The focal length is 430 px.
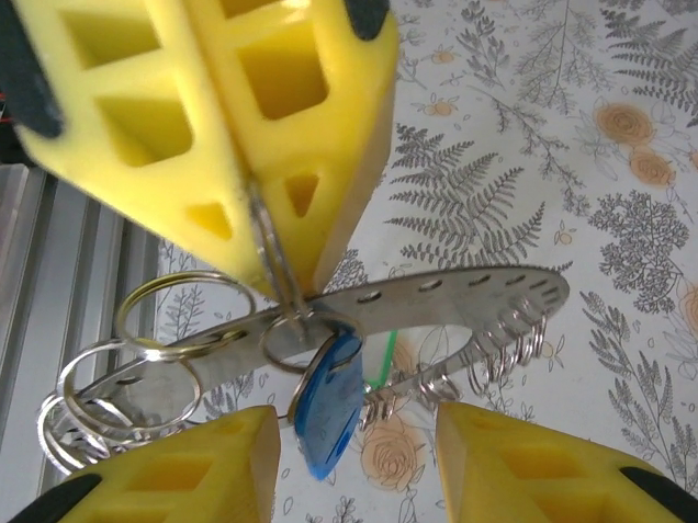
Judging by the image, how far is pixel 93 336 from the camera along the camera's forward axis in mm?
229

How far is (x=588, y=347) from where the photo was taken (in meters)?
0.22

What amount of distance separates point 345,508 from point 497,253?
6.21 inches

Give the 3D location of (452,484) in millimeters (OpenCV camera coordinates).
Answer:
(20, 43, 81)

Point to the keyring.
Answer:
[438,293]

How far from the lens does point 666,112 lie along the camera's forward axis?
30.7 cm

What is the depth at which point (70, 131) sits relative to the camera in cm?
5.4

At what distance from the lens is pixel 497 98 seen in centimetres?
31.3

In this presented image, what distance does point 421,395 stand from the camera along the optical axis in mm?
209

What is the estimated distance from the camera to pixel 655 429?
0.20 m

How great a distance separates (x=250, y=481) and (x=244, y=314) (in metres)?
0.17

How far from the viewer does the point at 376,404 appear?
206 mm

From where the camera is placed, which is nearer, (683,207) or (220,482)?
(220,482)

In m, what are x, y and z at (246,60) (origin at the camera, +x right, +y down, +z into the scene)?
(-0.013, -0.026, 0.055)

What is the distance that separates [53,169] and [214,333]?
0.156ft

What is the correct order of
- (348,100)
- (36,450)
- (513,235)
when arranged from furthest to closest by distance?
1. (513,235)
2. (36,450)
3. (348,100)

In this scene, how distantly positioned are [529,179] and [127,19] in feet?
0.88

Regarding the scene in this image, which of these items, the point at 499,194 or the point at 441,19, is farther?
the point at 441,19

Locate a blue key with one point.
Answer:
(331, 405)
